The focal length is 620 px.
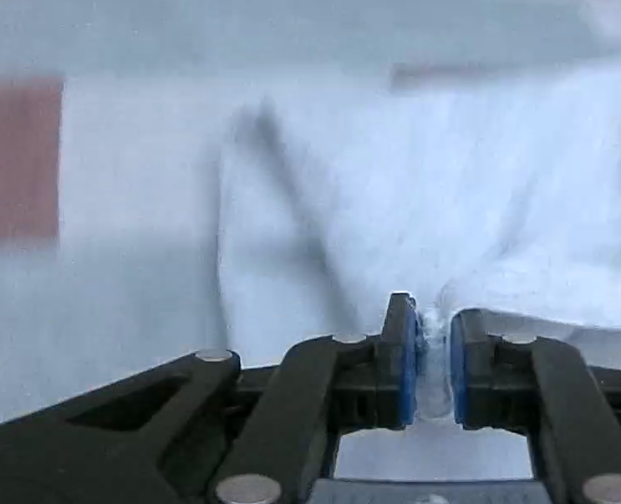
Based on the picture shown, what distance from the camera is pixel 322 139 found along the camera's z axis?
22.2 cm

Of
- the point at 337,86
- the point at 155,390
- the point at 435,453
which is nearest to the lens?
the point at 155,390

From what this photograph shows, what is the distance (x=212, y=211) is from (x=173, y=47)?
0.08 meters

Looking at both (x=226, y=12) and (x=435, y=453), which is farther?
(x=226, y=12)

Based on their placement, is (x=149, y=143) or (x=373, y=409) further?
(x=149, y=143)

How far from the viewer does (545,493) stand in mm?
60

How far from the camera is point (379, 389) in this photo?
0.10 metres

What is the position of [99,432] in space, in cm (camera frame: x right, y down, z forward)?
(-2.8, 2.4, 7.6)

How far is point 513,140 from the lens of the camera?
0.23 m

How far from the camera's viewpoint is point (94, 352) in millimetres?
181

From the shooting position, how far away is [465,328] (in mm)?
118

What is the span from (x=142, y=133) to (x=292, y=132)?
0.06 metres

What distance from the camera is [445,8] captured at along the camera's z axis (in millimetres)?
287

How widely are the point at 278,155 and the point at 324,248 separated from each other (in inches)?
1.63

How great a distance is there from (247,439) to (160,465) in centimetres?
1.2

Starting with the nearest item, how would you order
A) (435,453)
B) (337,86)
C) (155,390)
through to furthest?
(155,390) → (435,453) → (337,86)

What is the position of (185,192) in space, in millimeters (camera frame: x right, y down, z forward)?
(-44, -20, 213)

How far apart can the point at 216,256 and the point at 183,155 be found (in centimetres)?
4.1

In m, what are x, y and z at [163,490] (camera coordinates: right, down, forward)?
(-0.017, 0.027, 0.065)

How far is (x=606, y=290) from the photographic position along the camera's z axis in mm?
206

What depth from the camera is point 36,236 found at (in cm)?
19.4

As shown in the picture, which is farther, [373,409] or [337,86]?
[337,86]

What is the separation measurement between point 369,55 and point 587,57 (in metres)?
0.13
